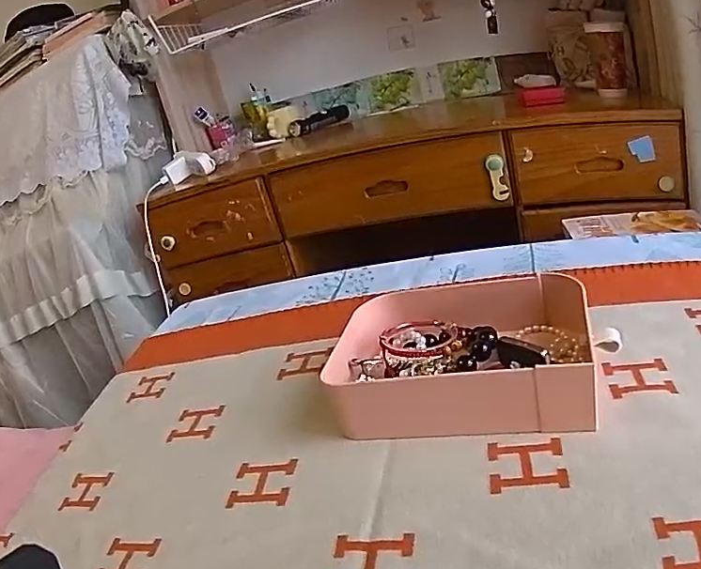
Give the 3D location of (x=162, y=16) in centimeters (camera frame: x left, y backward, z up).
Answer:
(49.4, -135.3, 73.6)

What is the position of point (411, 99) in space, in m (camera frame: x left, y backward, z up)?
(-0.158, -1.583, 0.538)

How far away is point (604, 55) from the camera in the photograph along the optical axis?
3.589ft

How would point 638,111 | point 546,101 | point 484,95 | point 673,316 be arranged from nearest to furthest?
point 673,316, point 638,111, point 546,101, point 484,95

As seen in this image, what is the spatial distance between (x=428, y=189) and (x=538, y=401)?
0.848 m

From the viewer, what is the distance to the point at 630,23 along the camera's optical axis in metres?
1.197

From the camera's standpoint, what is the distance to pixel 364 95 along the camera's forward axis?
1.609 metres

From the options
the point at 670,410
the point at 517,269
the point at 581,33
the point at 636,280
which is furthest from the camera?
the point at 581,33

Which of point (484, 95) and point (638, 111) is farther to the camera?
point (484, 95)

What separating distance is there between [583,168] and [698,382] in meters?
0.771

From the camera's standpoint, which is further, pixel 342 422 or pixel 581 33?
pixel 581 33

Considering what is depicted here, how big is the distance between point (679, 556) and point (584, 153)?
91.6 cm

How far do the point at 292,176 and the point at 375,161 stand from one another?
178 mm

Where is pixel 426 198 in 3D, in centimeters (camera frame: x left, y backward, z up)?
(-14.6, -113.8, 17.5)

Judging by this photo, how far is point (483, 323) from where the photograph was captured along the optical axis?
45.2 centimetres

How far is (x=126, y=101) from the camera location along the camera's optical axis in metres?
1.402

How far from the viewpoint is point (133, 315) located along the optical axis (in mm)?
1394

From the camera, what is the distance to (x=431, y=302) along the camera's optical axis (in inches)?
18.06

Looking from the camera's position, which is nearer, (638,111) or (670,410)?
(670,410)

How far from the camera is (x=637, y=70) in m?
1.146

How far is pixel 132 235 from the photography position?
142.0 centimetres

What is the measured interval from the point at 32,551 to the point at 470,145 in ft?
3.456

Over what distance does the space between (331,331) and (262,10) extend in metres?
1.329
